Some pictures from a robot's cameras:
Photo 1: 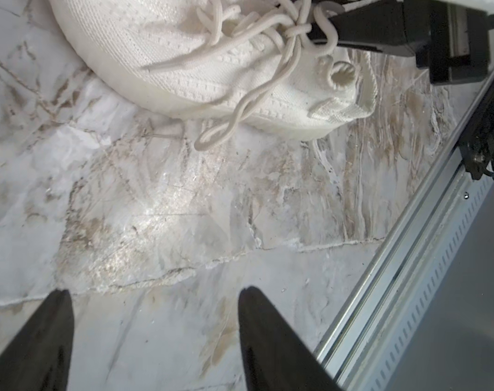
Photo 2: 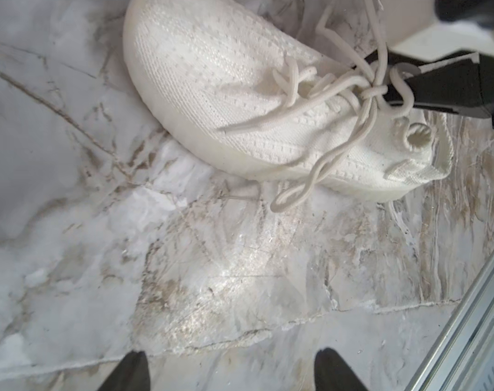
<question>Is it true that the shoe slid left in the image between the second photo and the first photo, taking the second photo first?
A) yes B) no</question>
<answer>A</answer>
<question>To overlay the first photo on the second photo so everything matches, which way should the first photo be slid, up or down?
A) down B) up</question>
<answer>A</answer>
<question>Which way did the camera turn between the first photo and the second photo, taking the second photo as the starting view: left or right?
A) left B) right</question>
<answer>B</answer>
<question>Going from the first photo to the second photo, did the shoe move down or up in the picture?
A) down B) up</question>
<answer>A</answer>
